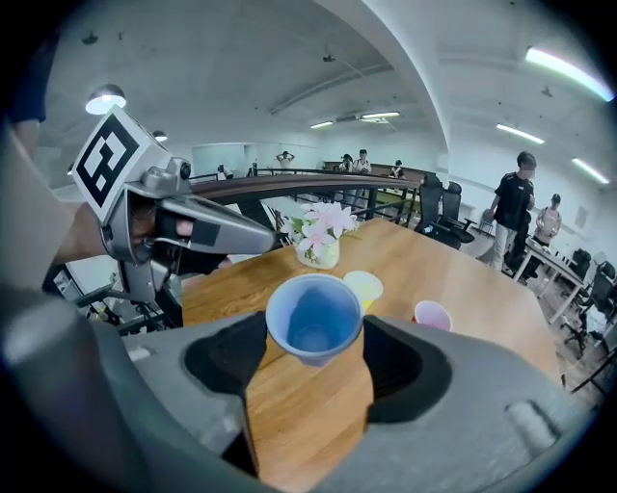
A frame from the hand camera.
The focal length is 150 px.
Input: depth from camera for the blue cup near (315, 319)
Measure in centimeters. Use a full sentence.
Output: The z-distance from the camera to the blue cup near (315, 319) is 11.7 centimeters.
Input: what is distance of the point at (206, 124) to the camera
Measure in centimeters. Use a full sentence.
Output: The camera sees the point at (206, 124) at a depth of 333.0 centimeters.
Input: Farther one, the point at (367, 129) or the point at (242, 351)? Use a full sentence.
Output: In this photo, of the point at (367, 129) and the point at (242, 351), the more distant one is the point at (367, 129).
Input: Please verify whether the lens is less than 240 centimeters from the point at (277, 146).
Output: No
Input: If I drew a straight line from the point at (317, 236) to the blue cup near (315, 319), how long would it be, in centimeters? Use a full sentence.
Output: The Euclidean distance from the point at (317, 236) to the blue cup near (315, 319) measures 20.1 centimeters.
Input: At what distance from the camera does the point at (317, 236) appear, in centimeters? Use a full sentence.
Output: Measured from the camera, the point at (317, 236) is 30.1 centimeters away.
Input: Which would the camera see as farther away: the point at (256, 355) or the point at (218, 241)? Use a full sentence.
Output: Ranking the point at (256, 355) and the point at (218, 241) by depth, the farther comes out as the point at (218, 241).
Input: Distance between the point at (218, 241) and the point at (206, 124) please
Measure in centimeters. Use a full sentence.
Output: The vector from the point at (218, 241) to the point at (206, 124) has a length of 606.1 centimeters.
